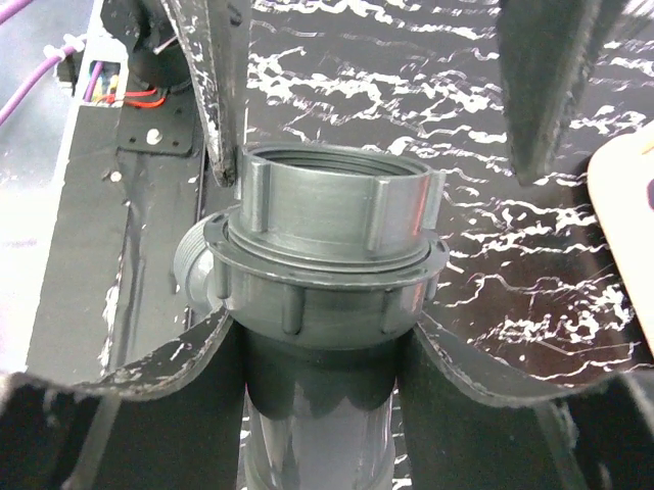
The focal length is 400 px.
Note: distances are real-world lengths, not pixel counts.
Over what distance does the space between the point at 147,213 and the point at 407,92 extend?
13.29 inches

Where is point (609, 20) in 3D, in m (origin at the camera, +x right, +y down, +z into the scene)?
(0.071, -0.058, 0.101)

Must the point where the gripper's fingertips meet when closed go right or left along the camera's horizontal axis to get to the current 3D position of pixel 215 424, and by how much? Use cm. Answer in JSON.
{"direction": "left", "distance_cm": 2.6}

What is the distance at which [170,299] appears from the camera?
355 millimetres

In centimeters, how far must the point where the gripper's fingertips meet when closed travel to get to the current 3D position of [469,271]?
32.0

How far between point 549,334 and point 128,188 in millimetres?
455

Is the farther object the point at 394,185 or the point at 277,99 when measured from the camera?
the point at 277,99

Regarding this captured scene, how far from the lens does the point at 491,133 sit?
50.7cm

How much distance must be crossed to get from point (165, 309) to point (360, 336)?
296mm

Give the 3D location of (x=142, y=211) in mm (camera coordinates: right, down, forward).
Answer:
(-177, -35, 375)

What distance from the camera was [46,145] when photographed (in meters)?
0.38

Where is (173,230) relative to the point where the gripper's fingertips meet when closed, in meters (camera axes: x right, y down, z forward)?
(-0.147, -0.037, 0.227)

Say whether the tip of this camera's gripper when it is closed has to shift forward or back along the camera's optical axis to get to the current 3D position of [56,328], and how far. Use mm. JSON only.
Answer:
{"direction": "forward", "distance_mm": 175}

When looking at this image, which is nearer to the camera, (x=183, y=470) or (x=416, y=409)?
(x=183, y=470)

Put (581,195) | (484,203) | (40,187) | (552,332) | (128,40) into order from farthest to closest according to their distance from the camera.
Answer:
1. (581,195)
2. (484,203)
3. (552,332)
4. (40,187)
5. (128,40)

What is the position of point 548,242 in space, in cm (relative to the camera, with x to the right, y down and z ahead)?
(25.5, -0.8, 46.7)

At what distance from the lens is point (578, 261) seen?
46.8 centimetres

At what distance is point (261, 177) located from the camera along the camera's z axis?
0.09m

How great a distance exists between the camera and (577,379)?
1.362 feet

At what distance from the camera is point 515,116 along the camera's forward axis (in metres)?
0.13

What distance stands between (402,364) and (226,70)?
0.333ft

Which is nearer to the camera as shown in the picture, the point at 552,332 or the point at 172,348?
the point at 172,348

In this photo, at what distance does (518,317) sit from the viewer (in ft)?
1.39

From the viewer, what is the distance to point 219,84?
10.1 cm

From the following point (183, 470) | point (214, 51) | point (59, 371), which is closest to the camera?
point (183, 470)

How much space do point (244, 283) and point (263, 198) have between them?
0.02 m
